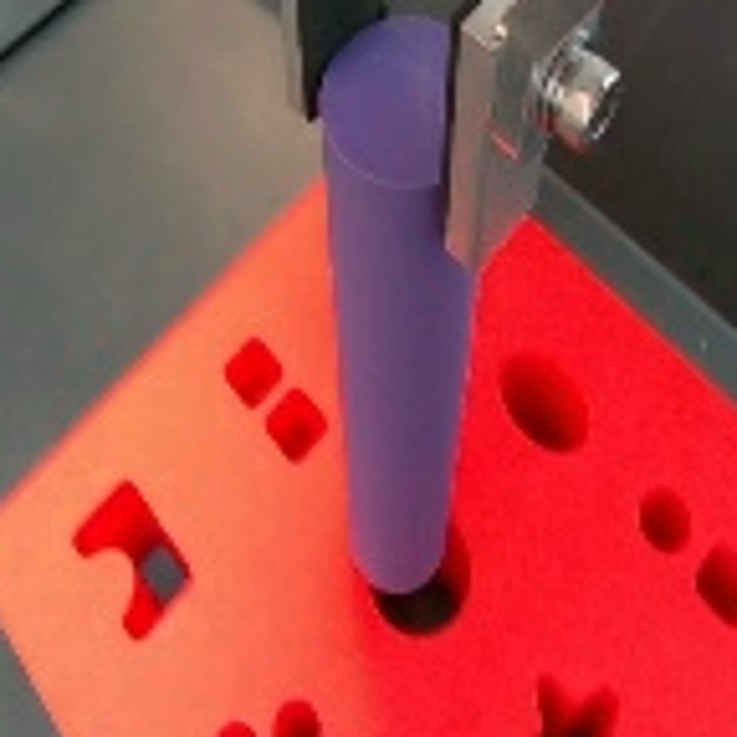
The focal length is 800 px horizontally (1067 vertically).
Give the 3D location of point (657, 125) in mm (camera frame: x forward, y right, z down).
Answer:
(341, 125, -79)

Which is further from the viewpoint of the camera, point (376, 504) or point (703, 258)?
point (703, 258)

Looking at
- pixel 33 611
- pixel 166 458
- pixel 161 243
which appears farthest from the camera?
pixel 161 243

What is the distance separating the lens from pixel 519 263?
12.75 inches

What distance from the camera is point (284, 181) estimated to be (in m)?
0.407

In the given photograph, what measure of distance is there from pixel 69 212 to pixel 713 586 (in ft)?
1.060

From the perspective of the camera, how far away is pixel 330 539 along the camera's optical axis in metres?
0.283

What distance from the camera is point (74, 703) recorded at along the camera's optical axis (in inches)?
10.42

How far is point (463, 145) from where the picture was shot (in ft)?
0.412

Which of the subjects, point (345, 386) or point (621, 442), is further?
point (621, 442)

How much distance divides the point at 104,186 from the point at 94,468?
15.5 cm

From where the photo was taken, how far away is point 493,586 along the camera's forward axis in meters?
0.275

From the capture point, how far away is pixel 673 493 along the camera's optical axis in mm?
286

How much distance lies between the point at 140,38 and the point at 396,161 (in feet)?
1.173

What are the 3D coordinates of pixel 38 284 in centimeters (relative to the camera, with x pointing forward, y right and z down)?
(38.9, -16.2, -3.1)

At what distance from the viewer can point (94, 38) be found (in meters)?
0.452

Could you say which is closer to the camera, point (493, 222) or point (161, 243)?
point (493, 222)

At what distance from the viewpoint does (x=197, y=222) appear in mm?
400

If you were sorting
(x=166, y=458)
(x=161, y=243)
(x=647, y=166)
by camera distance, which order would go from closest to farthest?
(x=166, y=458)
(x=647, y=166)
(x=161, y=243)

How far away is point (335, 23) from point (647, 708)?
7.66 inches

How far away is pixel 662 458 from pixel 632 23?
136 millimetres

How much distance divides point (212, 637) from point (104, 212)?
0.662 ft

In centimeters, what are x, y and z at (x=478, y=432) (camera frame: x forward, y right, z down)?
(29.6, 4.0, 1.7)
